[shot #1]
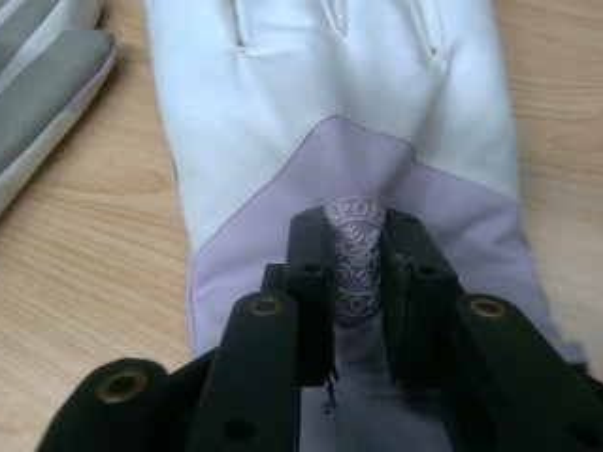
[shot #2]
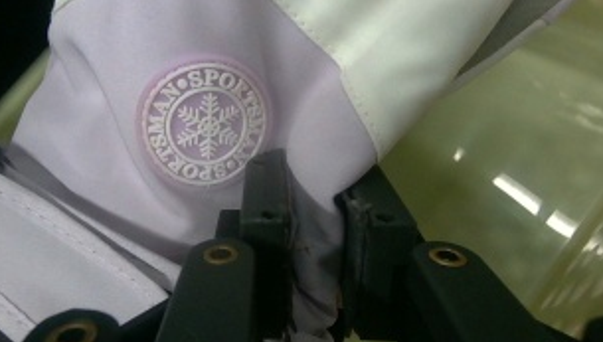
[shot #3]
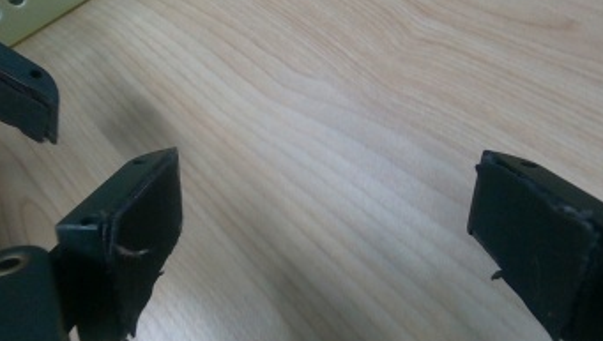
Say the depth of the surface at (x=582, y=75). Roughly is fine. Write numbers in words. Six inches.
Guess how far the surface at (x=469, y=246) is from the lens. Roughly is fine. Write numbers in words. Five inches.
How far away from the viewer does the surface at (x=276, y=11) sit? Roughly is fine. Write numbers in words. Eight inches.
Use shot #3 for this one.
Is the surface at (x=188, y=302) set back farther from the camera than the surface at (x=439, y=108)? No.
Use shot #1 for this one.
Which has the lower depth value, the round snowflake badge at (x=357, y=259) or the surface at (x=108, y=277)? The round snowflake badge at (x=357, y=259).
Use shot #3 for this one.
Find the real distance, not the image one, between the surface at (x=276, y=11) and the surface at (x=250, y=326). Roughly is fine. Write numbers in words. Six inches.
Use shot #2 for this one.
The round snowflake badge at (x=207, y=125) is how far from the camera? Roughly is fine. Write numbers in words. Four inches.
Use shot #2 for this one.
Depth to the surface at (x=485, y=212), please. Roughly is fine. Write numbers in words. Seven inches.
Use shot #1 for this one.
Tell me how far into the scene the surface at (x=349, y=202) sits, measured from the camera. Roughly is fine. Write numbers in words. Four inches.
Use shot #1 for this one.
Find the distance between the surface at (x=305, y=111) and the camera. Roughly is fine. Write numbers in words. Four inches.
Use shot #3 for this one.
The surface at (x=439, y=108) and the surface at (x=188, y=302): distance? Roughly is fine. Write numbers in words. Five inches.
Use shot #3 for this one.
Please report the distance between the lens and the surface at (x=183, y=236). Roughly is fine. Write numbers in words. Six inches.
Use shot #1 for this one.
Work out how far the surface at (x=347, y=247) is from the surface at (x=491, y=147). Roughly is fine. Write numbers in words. Two inches.
